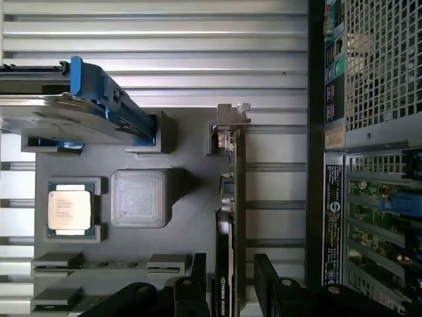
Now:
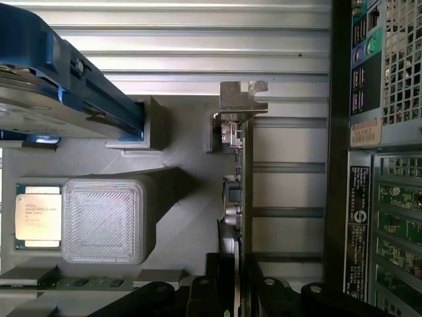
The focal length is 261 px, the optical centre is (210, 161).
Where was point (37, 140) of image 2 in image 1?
[64, 146]
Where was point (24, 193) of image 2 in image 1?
[55, 190]
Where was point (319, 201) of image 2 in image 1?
[301, 194]
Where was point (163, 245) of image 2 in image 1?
[170, 234]
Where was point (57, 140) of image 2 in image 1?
[81, 146]
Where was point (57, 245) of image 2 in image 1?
[83, 233]
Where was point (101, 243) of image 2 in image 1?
[138, 212]
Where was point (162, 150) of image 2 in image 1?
[169, 154]
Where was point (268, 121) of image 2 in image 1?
[258, 128]
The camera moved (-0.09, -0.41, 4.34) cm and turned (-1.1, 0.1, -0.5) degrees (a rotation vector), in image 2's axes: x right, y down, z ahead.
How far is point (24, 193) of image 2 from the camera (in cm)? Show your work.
Match in image 1: (55, 190)
Lens distortion: small
Without the rotation = (55, 190) rotated by (1.1, -0.1, 0.5) degrees = (54, 184)
Parallax in x = 54 - 24 = 30 px
Pixels from centre = 54 - 210 = -156 px
Depth = (focal length * move right - pixels from centre * move ahead) / parallax = (261 * (-0.09) - (-156) * 4.34) / 30 = (-23.49 - (-677.04)) / 30 = 653.55 / 30 = 21.8 cm
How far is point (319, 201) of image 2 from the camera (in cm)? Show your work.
Match in image 1: (301, 194)
Lens distortion: small
Without the rotation = (301, 194) rotated by (1.1, -0.1, 0.5) degrees = (300, 190)
Parallax in x = 300 - 319 = -19 px
Pixels from centre = 300 - 210 = 90 px
Depth = (focal length * move right - pixels from centre * move ahead) / parallax = (261 * (-0.09) - 90 * 4.34) / (-19) = (-23.49 - 390.6) / (-19) = -414.09 / (-19) = 21.8 cm
